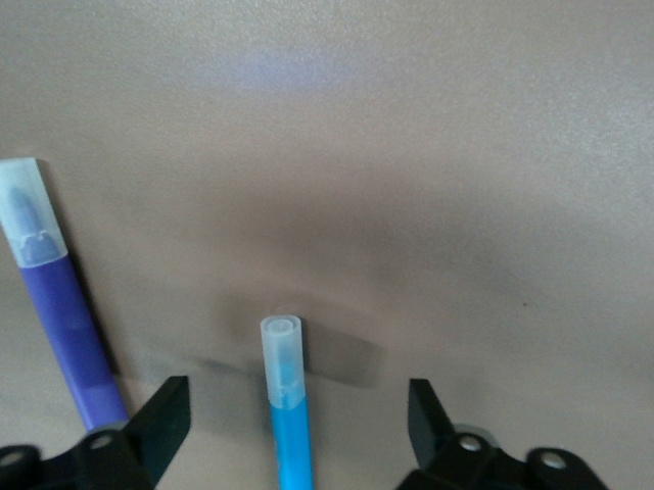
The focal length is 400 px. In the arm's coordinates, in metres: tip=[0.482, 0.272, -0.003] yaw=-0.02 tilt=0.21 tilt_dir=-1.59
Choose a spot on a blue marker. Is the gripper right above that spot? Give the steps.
Blue marker: at (287, 409)
Spot straight below the gripper: (303, 390)
Error right in the image ~ -0.006 m
Error up in the image ~ -0.004 m
Image right, in the arm's axes = (cos(yaw), sin(yaw)) = (cos(-0.02), sin(-0.02)) = (1.000, -0.020)
Image up, in the arm's axes = (-sin(yaw), cos(yaw)) = (0.020, 1.000)
Move = error right * image right + error up * image up = -0.006 * (1.000, -0.020) + (-0.004) * (0.020, 1.000) = (-0.006, -0.004) m
Goal = tip + move = (0.482, 0.272) + (-0.006, -0.004) = (0.476, 0.268) m
Length of the move = sqrt((-0.006)**2 + (-0.004)**2) = 0.007 m
Lined up (within 0.02 m)? 0.007 < 0.02, so yes
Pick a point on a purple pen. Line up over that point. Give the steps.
Purple pen: at (61, 327)
Spot straight below the gripper: (303, 390)
Error right in the image ~ -0.088 m
Error up in the image ~ 0.035 m
Image right, in the arm's axes = (cos(yaw), sin(yaw)) = (cos(-0.02), sin(-0.02)) = (1.000, -0.020)
Image up, in the arm's axes = (-sin(yaw), cos(yaw)) = (0.020, 1.000)
Move = error right * image right + error up * image up = -0.088 * (1.000, -0.020) + 0.035 * (0.020, 1.000) = (-0.087, 0.037) m
Goal = tip + move = (0.482, 0.272) + (-0.087, 0.037) = (0.395, 0.309) m
Length of the move = sqrt((-0.087)**2 + 0.037**2) = 0.095 m
Lined up before the move (within 0.02 m)? 0.095 >= 0.02, so no
